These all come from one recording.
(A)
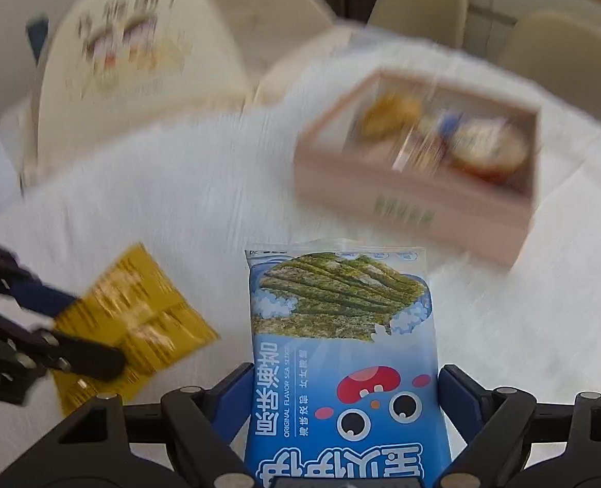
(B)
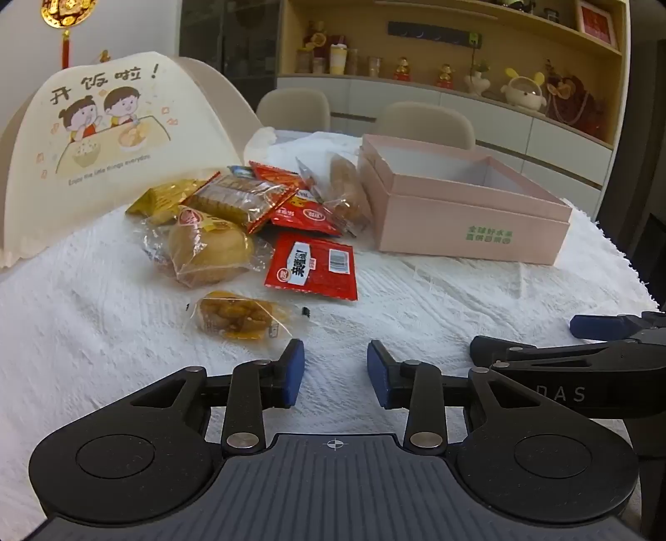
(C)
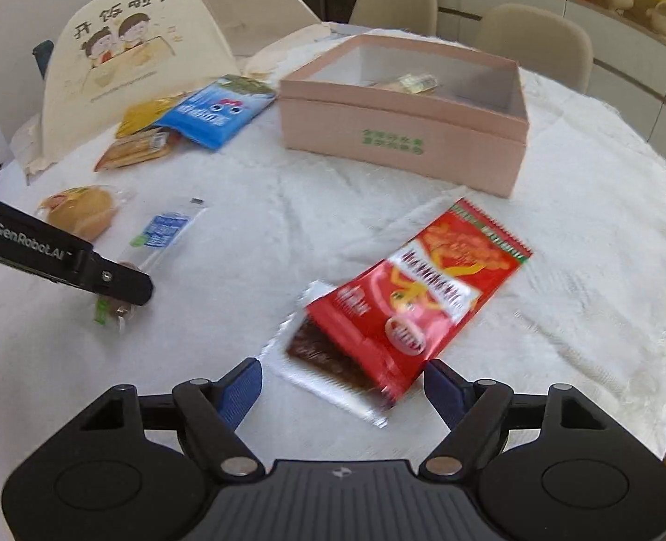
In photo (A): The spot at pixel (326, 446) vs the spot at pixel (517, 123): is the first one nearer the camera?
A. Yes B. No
A
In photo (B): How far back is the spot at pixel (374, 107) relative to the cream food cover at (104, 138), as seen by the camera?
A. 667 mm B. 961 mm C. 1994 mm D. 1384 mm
B
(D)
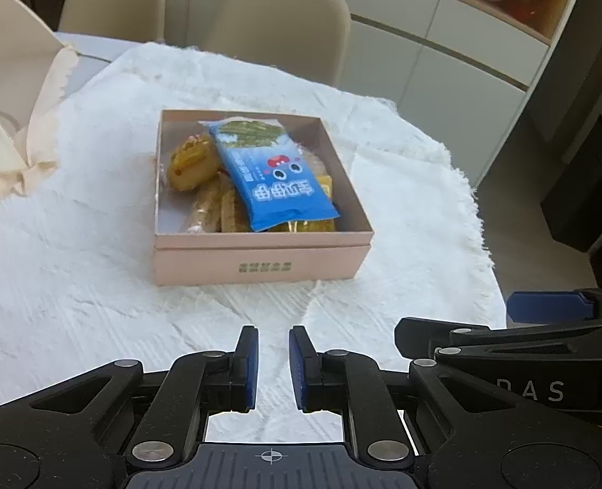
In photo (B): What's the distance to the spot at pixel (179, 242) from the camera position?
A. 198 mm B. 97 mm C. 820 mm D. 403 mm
A
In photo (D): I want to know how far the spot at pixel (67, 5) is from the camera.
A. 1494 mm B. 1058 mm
B
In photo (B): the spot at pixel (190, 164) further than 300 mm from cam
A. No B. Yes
B
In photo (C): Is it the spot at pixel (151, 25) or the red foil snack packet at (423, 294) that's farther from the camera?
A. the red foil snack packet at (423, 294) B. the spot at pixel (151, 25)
B
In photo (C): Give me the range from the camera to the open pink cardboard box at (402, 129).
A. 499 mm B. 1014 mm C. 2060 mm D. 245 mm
D
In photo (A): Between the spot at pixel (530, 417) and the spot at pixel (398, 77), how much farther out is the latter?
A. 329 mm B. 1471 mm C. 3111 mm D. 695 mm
A
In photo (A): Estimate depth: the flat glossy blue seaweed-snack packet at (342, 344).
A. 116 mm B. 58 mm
A
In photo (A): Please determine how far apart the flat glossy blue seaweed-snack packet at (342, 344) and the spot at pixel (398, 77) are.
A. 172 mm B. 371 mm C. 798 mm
B
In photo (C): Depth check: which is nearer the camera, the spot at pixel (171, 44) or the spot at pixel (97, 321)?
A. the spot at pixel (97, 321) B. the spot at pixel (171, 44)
A
